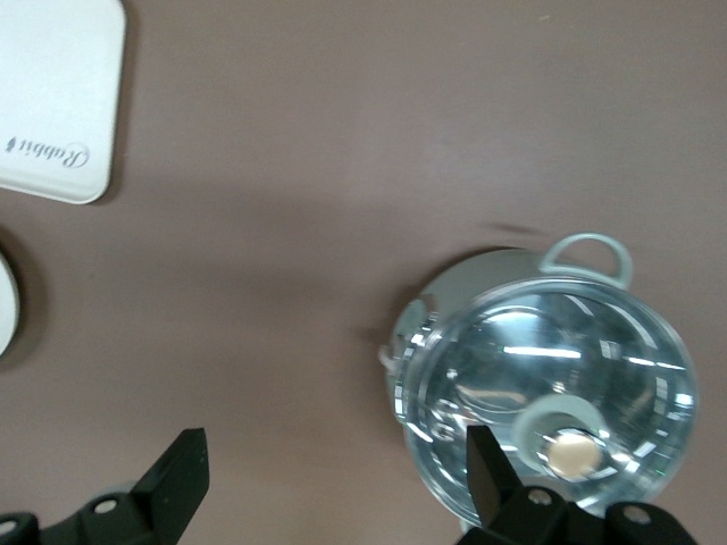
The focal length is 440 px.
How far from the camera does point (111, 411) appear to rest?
530mm

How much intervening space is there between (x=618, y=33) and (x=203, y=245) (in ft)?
1.564

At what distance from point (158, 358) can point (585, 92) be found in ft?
1.800

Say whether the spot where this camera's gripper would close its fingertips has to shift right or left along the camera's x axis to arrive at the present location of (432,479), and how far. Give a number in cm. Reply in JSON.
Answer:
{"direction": "right", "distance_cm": 6.8}

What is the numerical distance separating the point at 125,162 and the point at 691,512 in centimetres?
77.6

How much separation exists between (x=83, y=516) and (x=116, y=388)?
1.610 feet

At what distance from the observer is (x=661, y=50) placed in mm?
429

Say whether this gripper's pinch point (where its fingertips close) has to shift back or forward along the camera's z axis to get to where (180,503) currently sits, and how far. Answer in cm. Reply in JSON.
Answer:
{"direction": "back", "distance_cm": 3.7}

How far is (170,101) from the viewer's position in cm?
45.4

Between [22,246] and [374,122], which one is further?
[22,246]

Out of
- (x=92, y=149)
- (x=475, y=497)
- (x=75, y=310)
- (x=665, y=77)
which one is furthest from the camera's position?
(x=75, y=310)

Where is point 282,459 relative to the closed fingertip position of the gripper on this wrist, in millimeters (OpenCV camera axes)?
(-92, 167, 371)

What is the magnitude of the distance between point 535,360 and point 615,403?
0.081 m

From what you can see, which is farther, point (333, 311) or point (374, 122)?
point (333, 311)

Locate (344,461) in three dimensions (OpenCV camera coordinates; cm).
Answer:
(-2.6, 22.8, 53.3)

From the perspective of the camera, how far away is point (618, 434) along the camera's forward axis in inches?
16.14

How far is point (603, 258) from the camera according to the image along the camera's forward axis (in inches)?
18.54

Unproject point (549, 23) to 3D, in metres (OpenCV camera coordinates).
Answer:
(0.179, -0.246, 0.427)

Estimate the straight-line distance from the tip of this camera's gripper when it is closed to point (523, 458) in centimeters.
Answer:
23.9

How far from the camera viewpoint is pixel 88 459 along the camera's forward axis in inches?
21.45

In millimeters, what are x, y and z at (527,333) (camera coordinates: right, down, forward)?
(164, 60, 446)

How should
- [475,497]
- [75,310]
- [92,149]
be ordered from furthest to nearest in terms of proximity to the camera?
[75,310] → [92,149] → [475,497]

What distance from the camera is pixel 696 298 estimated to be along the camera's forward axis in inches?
18.82

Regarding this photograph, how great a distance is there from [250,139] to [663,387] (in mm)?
451

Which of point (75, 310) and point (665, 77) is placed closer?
point (665, 77)

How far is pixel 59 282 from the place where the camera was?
49.9 cm

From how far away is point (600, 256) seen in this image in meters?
0.470
